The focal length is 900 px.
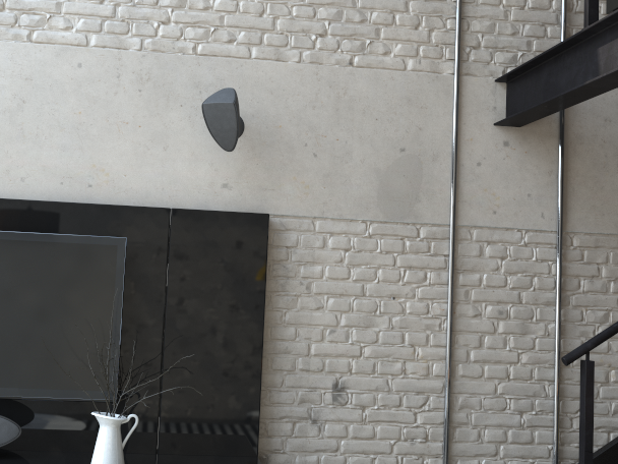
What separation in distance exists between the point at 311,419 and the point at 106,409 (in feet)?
3.31

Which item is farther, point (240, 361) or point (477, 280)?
point (477, 280)

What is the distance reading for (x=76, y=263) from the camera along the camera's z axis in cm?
417

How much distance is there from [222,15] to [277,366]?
179 centimetres

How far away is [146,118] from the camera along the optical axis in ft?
14.5

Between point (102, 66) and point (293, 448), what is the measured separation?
83.0 inches

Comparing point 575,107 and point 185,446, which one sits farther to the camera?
point 575,107

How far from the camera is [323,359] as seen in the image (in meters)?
4.53

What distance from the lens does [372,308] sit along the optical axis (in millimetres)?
4571

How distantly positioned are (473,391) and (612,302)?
88 centimetres

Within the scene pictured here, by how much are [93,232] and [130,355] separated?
61cm

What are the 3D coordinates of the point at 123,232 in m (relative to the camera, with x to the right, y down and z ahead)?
(-0.89, 0.00, 4.28)

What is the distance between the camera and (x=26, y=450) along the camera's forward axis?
164 inches

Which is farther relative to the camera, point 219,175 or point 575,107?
point 575,107

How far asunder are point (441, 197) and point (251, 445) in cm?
156

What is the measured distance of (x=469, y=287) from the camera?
4671 mm

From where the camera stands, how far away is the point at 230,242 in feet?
14.3

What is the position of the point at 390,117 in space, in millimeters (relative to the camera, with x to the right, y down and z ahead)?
(418, -588, 4635)

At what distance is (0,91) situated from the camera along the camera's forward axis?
4301mm

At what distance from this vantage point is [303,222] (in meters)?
4.53

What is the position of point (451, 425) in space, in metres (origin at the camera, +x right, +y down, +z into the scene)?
(0.72, 0.97, 4.62)
